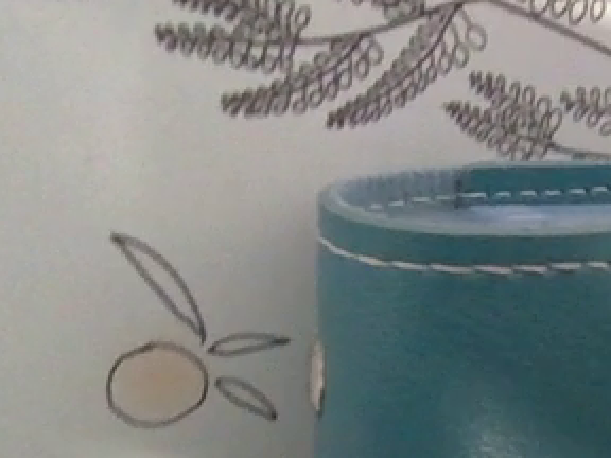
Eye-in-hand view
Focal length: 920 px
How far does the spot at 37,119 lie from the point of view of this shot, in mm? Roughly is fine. 79
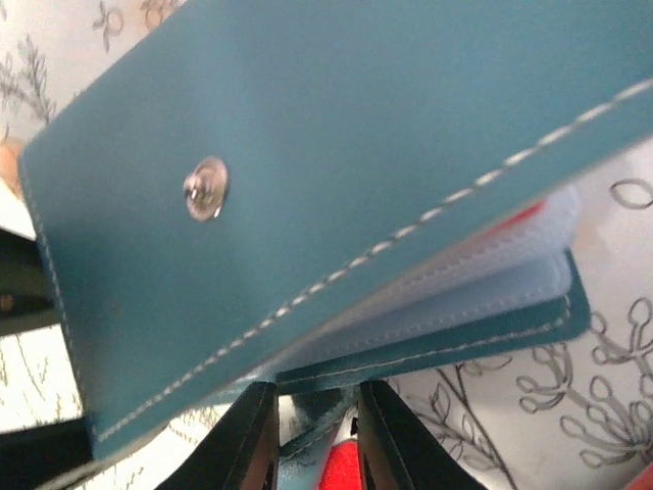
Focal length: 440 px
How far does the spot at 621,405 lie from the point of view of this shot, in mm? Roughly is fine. 78
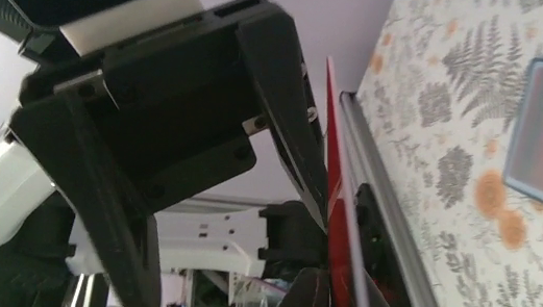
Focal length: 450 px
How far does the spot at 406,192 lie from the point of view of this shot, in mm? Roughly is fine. 512
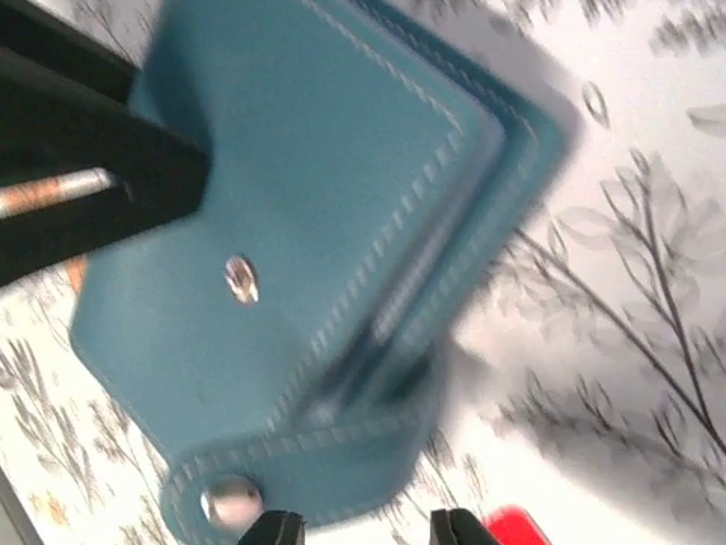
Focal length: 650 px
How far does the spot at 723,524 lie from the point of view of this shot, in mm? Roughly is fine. 91
